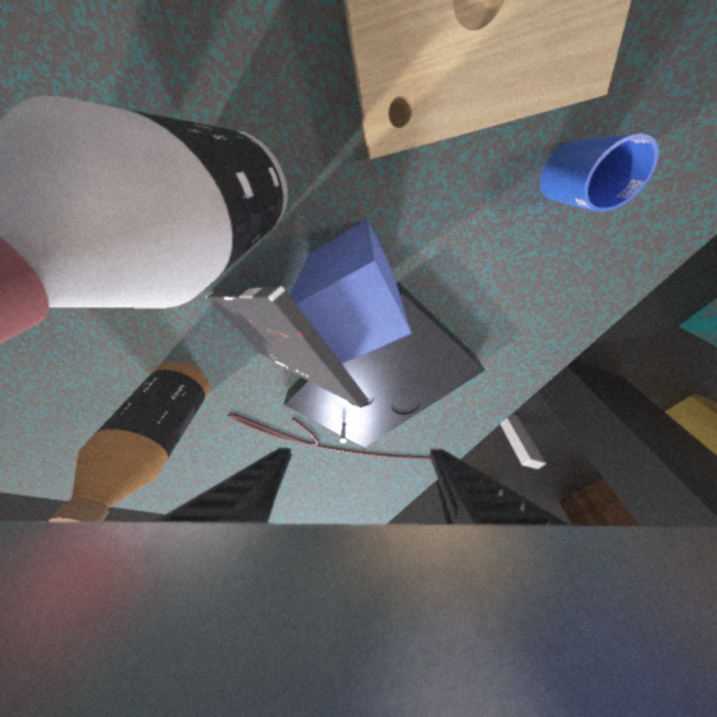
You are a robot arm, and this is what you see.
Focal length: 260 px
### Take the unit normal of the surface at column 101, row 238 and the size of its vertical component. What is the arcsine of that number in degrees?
27

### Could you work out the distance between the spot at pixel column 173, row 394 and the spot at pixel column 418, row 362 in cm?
26

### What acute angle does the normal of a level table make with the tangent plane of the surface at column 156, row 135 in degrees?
0

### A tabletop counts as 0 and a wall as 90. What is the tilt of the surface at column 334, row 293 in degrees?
0

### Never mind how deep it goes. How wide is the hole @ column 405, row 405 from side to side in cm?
3

